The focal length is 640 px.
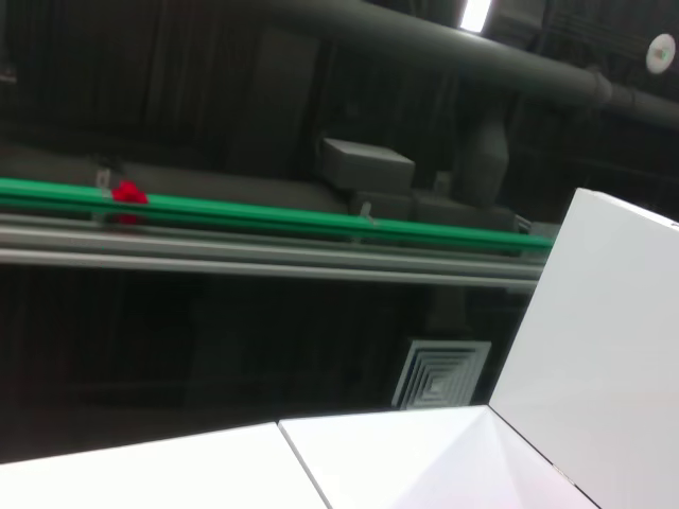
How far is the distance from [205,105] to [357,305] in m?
1.139

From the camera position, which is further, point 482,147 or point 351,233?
point 482,147

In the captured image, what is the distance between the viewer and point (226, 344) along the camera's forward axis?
113.99 inches

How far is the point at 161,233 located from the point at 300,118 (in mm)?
921

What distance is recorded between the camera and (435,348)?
3.207 m

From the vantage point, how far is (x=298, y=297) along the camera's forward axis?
292.3 centimetres

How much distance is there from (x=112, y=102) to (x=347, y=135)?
3.329 ft

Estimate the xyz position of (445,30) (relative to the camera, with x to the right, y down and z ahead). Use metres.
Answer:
(0.457, -0.933, 2.655)

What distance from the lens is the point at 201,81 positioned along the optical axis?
2.723m

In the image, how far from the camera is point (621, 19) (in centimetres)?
387.2

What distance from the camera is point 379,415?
1006 mm

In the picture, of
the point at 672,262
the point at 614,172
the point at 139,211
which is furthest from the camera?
the point at 614,172

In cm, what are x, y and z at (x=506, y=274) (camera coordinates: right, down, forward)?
(80.2, 7.2, 299.3)

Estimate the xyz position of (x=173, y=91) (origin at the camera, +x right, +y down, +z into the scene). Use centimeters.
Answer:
(-66.6, -69.9, 271.7)

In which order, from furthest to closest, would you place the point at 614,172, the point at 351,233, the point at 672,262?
the point at 614,172
the point at 351,233
the point at 672,262

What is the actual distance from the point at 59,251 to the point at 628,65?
357.4 cm

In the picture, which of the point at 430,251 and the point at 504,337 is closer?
the point at 430,251

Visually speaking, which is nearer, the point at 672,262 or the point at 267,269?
the point at 672,262

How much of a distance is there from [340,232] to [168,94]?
956 mm

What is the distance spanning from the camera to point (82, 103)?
262.1 centimetres

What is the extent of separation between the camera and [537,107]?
383.3 centimetres

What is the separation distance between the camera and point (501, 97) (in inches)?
119.93

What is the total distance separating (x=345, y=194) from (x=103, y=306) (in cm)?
107.6
